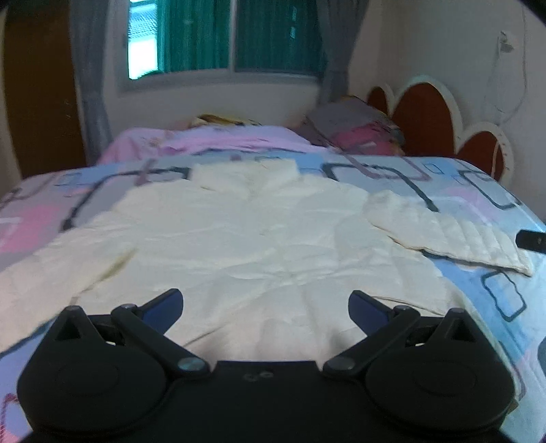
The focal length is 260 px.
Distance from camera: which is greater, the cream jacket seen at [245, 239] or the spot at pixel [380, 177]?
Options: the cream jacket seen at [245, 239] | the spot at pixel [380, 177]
the spot at pixel [380, 177]
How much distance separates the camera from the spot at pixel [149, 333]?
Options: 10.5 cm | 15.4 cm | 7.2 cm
7.2 cm
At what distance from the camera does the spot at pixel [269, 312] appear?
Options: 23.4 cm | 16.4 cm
23.4 cm
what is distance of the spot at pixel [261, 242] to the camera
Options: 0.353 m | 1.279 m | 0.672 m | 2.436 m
0.353 m
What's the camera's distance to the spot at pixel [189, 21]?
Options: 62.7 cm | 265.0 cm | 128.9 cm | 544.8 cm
128.9 cm
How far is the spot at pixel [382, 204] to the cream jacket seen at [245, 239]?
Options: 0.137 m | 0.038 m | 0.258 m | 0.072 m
0.258 m
